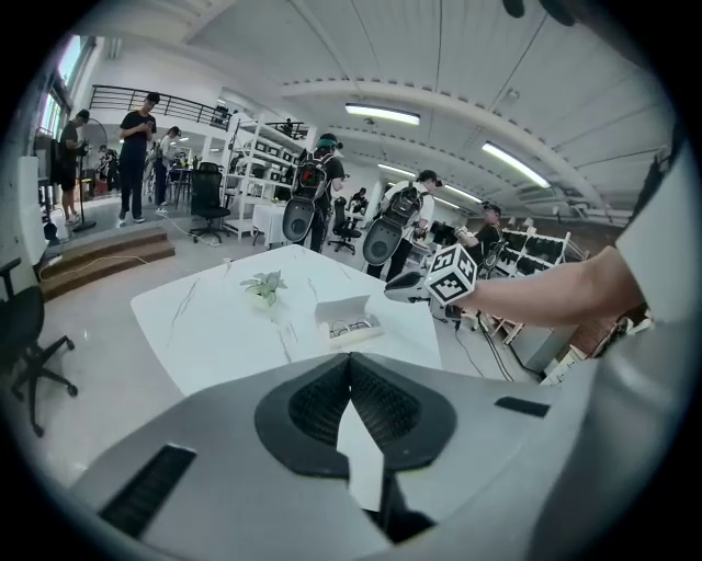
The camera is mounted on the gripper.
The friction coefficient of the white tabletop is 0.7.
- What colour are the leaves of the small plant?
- The leaves are pale green.
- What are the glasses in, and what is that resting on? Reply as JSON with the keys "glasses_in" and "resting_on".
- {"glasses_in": "open white box", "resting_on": "white table"}
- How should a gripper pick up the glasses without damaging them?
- Grip them gently by the frame, avoid pressing on the lenses, and lift them slowly.
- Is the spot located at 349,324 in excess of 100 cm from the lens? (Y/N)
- N
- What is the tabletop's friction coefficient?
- It is 0.7.
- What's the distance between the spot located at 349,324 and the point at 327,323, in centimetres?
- 6.3 cm
